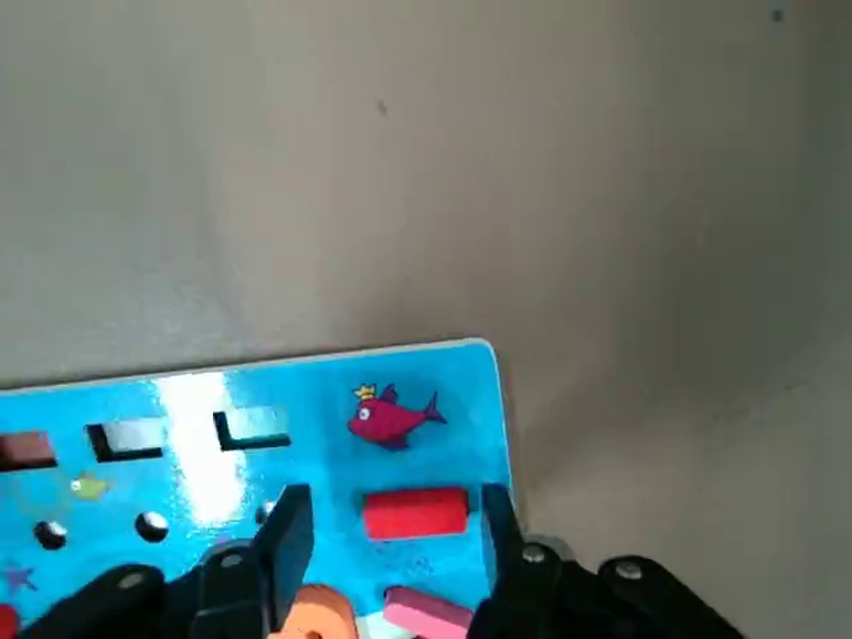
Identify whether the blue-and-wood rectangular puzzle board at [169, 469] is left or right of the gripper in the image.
Easy: left.
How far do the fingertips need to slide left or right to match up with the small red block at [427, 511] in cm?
Approximately 0.9 centimeters right.
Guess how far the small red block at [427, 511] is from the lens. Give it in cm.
The camera is 16.1 centimeters from the small red block at [427, 511].
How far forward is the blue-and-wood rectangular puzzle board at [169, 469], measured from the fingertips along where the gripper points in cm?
1.6 centimeters more.
